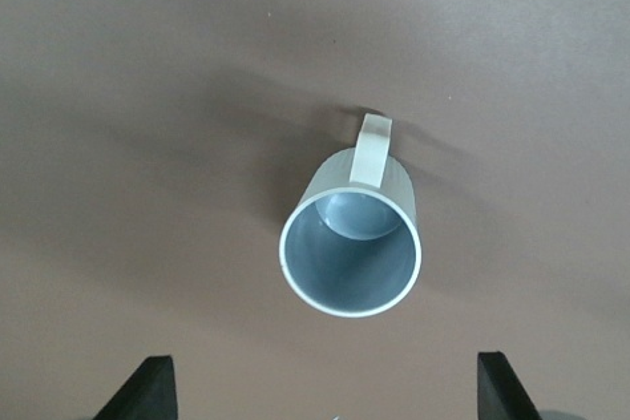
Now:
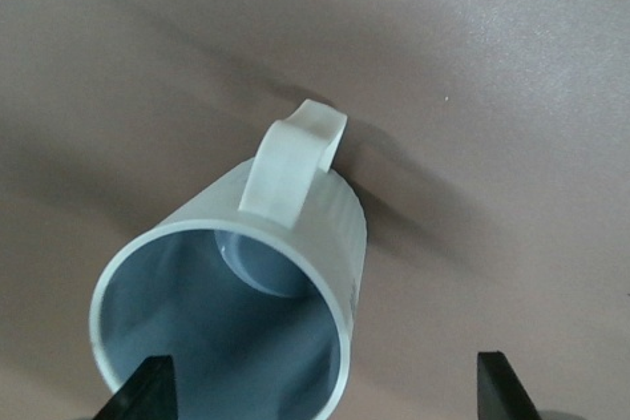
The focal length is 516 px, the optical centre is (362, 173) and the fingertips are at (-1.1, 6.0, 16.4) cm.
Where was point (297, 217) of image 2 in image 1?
[381, 180]
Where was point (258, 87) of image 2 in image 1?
[332, 110]
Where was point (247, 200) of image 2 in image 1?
[354, 174]
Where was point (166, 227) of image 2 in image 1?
[310, 199]
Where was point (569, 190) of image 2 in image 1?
[536, 141]
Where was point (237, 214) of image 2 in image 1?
[349, 183]
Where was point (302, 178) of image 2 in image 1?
[380, 159]
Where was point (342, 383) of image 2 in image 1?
[415, 274]
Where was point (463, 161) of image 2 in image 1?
[467, 135]
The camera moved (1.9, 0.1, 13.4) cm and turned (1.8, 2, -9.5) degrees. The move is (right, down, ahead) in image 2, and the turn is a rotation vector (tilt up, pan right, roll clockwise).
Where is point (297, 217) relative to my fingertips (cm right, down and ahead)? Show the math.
Same point in image 1: (381, 180)
Lens distortion: small
Without the rotation = (381, 180) rotated by (-1.8, -2, 9.5) degrees = (360, 198)
Disparity in x = 360 - 297 = 63 px
Pixels from centre = 360 - 362 = -2 px
Depth = (focal length * move right - pixels from centre * move ahead) / disparity = (516 * 1.9 - (-2) * 13.4) / 63 = (980.4 - (-26.8)) / 63 = 1007.2 / 63 = 16.0 cm
Right of the camera = (x - centre x) * depth / focal length = (297 - 362) * 16.0 / 516 = -2.0 cm
Down from the camera = (y - centre y) * depth / focal length = (217 - 173) * 16.0 / 516 = 1.4 cm
From the fingertips = (right, down, depth) - fingertips = (-2.0, 1.4, 16.0) - (-1.1, 6.0, 16.4) = (-0.9, -4.6, -0.4) cm
Is that point where the fingertips would close? no
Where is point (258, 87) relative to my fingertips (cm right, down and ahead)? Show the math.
Same point in image 1: (332, 110)
Lens distortion: small
Without the rotation = (332, 110) rotated by (-1.8, -2, 9.5) degrees = (324, 121)
Disparity in x = 324 - 258 = 66 px
Pixels from centre = 324 - 362 = -38 px
Depth = (focal length * move right - pixels from centre * move ahead) / disparity = (516 * 1.9 - (-38) * 13.4) / 66 = (980.4 - (-509.2)) / 66 = 1489.6 / 66 = 22.6 cm
Right of the camera = (x - centre x) * depth / focal length = (258 - 362) * 22.6 / 516 = -4.6 cm
Down from the camera = (y - centre y) * depth / focal length = (87 - 173) * 22.6 / 516 = -3.8 cm
From the fingertips = (right, down, depth) - fingertips = (-4.6, -3.8, 22.6) - (-1.1, 6.0, 16.4) = (-3.5, -9.8, 6.2) cm
Is that point where the fingertips would close? no
